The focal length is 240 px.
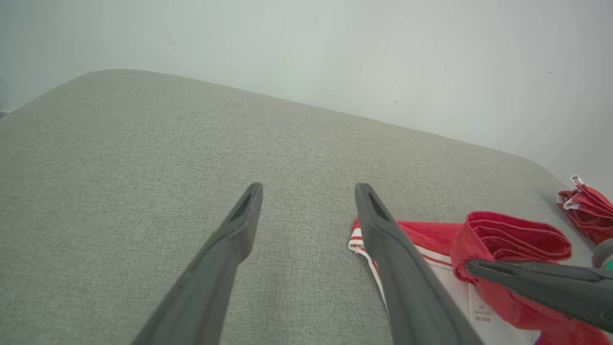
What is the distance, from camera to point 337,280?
19.2 cm

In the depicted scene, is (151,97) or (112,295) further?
(151,97)

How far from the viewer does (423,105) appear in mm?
631

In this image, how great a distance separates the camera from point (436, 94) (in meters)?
0.612

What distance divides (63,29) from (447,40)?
87.2cm

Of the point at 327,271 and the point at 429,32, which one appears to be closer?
the point at 327,271

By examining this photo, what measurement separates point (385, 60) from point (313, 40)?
18.1cm

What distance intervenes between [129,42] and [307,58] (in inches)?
15.85

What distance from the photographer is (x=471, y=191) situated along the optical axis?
1.093ft

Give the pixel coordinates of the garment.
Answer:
(507, 235)

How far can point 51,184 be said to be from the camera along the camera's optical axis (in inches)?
7.63

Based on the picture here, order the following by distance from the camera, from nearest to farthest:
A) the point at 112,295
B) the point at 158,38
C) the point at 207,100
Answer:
the point at 112,295
the point at 207,100
the point at 158,38

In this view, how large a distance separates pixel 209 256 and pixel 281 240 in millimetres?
138

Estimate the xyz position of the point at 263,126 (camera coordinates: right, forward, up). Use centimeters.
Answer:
(-5.7, 32.7, 5.7)

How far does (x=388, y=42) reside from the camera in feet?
1.746

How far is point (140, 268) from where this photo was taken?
0.165 metres

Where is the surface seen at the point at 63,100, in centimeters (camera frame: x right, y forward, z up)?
(-31.3, 28.8, 8.6)

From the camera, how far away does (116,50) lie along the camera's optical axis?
51.3cm
